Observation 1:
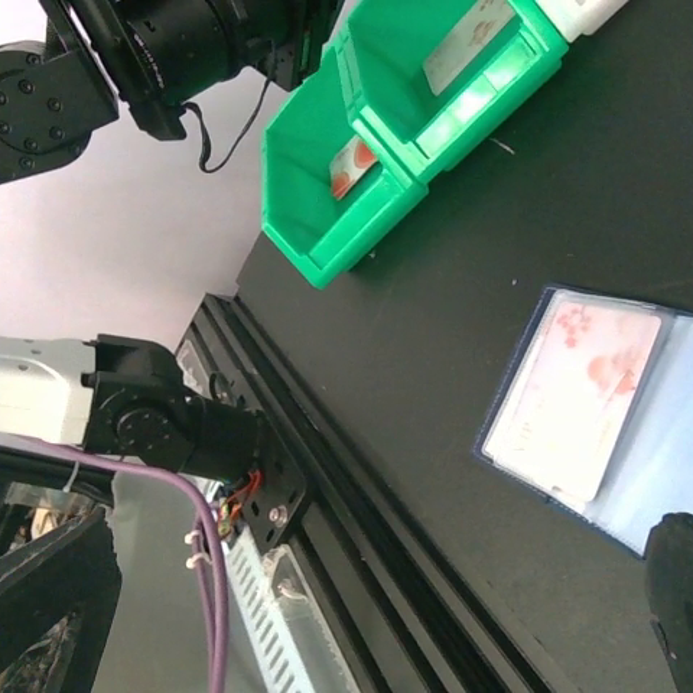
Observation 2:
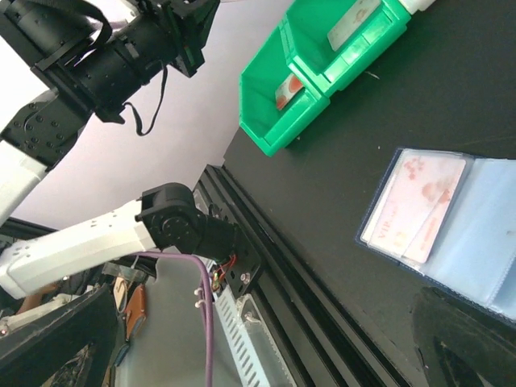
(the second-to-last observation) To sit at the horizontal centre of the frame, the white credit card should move left.
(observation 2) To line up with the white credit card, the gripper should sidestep right.
